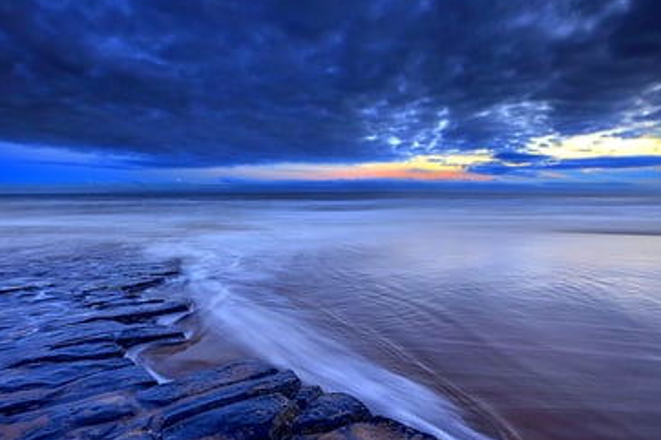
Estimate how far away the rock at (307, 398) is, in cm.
314.7
